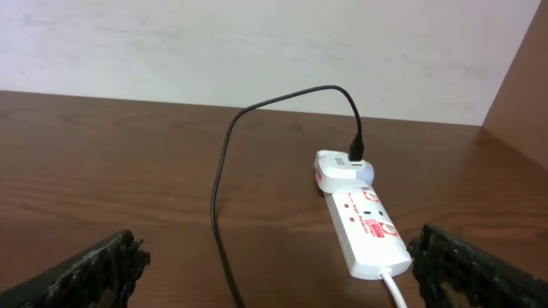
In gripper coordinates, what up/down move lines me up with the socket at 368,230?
130 mm down
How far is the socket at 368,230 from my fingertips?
236 mm
